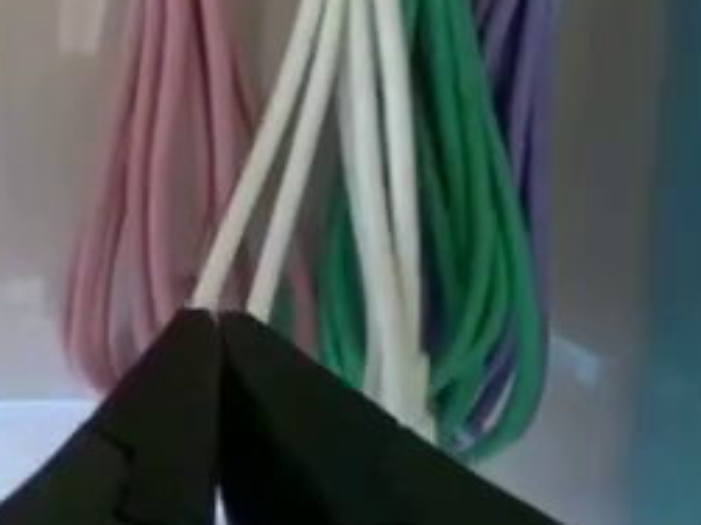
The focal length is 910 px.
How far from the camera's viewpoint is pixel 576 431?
19.0 cm

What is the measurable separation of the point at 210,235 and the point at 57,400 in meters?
0.043

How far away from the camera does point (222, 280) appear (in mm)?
134

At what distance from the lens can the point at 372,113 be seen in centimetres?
13.0

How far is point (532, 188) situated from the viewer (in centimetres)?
15.1

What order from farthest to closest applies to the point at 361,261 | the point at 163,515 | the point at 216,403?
the point at 361,261 > the point at 216,403 > the point at 163,515

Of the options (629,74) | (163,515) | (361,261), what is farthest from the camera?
(629,74)

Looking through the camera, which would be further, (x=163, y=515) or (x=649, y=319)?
(x=649, y=319)

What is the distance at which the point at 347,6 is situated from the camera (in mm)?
127

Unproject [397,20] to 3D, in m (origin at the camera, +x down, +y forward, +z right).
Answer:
(-0.033, 0.128, 0.006)

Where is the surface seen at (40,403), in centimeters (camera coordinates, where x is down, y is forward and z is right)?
(2.5, 15.1, -5.3)

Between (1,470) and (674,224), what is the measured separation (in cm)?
13.0

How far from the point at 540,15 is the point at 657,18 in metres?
0.034

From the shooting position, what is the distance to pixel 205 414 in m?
0.078

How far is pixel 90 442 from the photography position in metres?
0.070

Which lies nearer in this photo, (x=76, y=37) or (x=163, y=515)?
(x=163, y=515)

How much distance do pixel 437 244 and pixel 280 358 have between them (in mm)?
53

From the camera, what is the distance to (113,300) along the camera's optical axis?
13.9 centimetres

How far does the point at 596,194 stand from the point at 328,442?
4.55 inches

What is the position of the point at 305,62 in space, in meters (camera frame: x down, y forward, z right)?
(-0.028, 0.128, -0.006)

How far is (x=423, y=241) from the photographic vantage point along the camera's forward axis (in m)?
0.140
